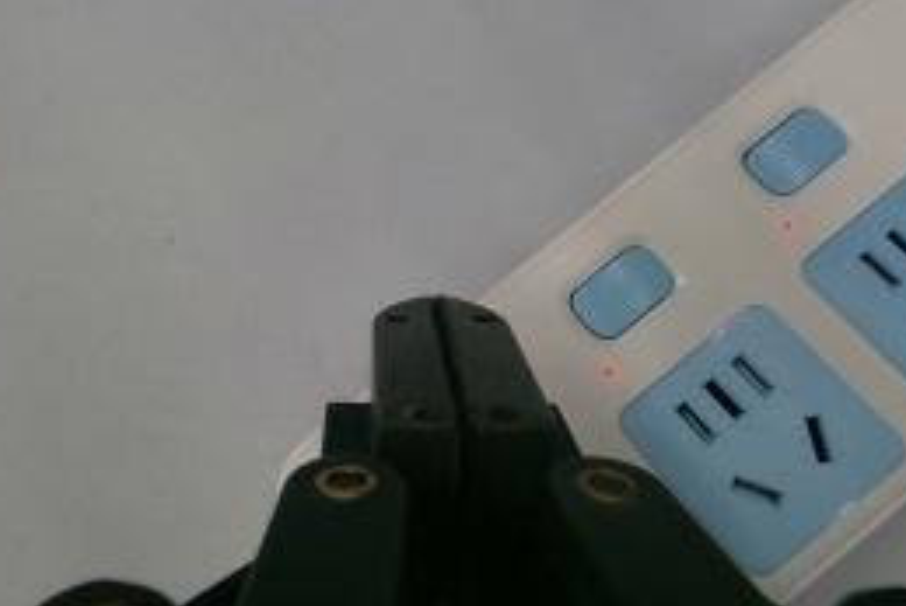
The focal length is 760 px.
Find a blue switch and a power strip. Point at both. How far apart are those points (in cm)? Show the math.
Blue switch: at (802, 145), depth ≈ 13.9 cm
Power strip: at (792, 320), depth ≈ 13.2 cm
Difference in the image plane ≈ 3.3 cm
Depth difference = 13.9 - 13.2 = 0.7 cm
Total distance = √(difference in the image plane² + depth difference²) = √(3.3² + 0.7²) = 3.4 cm
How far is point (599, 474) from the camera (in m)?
0.071
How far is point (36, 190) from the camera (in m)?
0.200
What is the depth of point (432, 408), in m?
0.079
